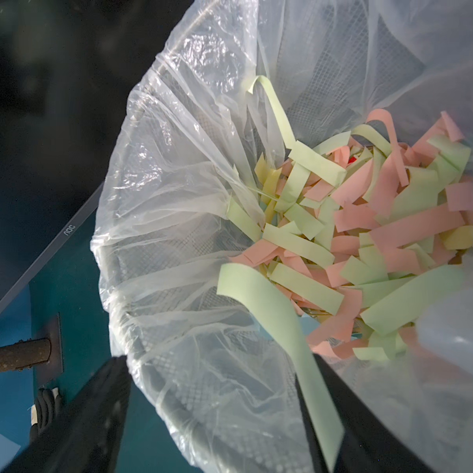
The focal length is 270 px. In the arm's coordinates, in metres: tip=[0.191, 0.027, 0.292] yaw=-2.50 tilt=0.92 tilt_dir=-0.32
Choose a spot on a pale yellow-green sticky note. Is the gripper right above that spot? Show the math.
Pale yellow-green sticky note: pixel (290, 242)
Going straight down, the gripper lands at: (329, 330)
Offset right in the picture ≈ -0.034 m
Offset up in the picture ≈ 0.078 m
Picture right, in the arm's axes = (cos(yaw), sin(yaw)) = (cos(-2.50), sin(-2.50)) = (-0.801, -0.598)
Picture up, in the arm's axes = (-sin(yaw), cos(yaw)) = (0.598, -0.801)
Move = offset right * picture right + offset up * picture up = -0.034 * (-0.801, -0.598) + 0.078 * (0.598, -0.801) = (0.074, -0.042) m
New position = tip + move = (0.191, 0.027) + (0.074, -0.042) = (0.265, -0.015) m
Length of the move = sqrt(0.074^2 + (-0.042)^2) = 0.085 m
Lined up (within 0.02 m)? 0.085 >= 0.02, so no
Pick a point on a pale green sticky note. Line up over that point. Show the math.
Pale green sticky note: pixel (295, 281)
Going straight down, the gripper lands at: (329, 330)
Offset right in the picture ≈ -0.034 m
Offset up in the picture ≈ 0.040 m
Picture right, in the arm's axes = (cos(yaw), sin(yaw)) = (cos(-2.50), sin(-2.50)) = (-0.801, -0.598)
Picture up, in the arm's axes = (-sin(yaw), cos(yaw)) = (0.598, -0.801)
Move = offset right * picture right + offset up * picture up = -0.034 * (-0.801, -0.598) + 0.040 * (0.598, -0.801) = (0.051, -0.012) m
New position = tip + move = (0.191, 0.027) + (0.051, -0.012) = (0.242, 0.015) m
Length of the move = sqrt(0.051^2 + (-0.012)^2) = 0.052 m
Already lined up (within 0.02 m)? 0.052 >= 0.02, so no
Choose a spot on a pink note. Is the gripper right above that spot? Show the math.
Pink note: pixel (350, 191)
Going straight down, the gripper lands at: (329, 330)
Offset right in the picture ≈ 0.026 m
Offset up in the picture ≈ 0.118 m
Picture right, in the arm's axes = (cos(yaw), sin(yaw)) = (cos(-2.50), sin(-2.50)) = (-0.801, -0.598)
Picture up, in the arm's axes = (-sin(yaw), cos(yaw)) = (0.598, -0.801)
Move = offset right * picture right + offset up * picture up = 0.026 * (-0.801, -0.598) + 0.118 * (0.598, -0.801) = (0.050, -0.110) m
New position = tip + move = (0.191, 0.027) + (0.050, -0.110) = (0.241, -0.083) m
Length of the move = sqrt(0.050^2 + (-0.110)^2) = 0.121 m
Lined up (within 0.02 m)? 0.121 >= 0.02, so no
